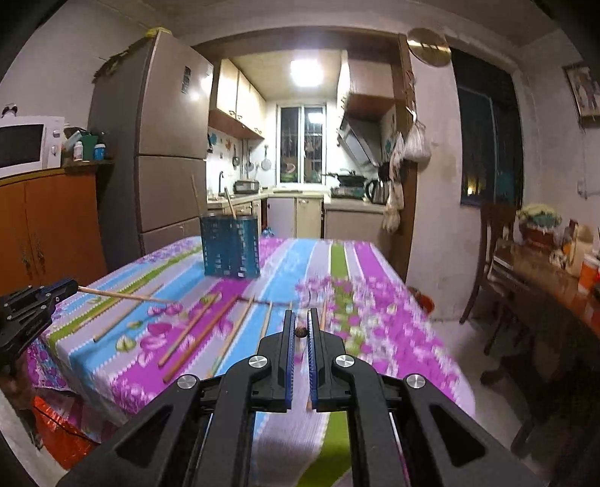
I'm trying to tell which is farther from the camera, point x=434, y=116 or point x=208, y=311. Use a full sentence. Of point x=434, y=116 and point x=208, y=311, the camera is farther from point x=434, y=116.
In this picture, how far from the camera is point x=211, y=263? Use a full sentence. The picture puts point x=211, y=263 at a depth of 0.521 metres.
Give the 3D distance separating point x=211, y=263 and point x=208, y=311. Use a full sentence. Taking depth into account, point x=211, y=263 and point x=208, y=311 are 0.173 metres apart.
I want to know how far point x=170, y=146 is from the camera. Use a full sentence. Seen from the camera, point x=170, y=146 lies at a depth of 0.965 metres.
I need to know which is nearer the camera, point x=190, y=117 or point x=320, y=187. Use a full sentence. In the depth comparison of point x=190, y=117 and point x=320, y=187, the closer one is point x=190, y=117.
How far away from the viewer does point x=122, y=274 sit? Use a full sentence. From the viewpoint of this photo, point x=122, y=274 is 0.506 metres away.
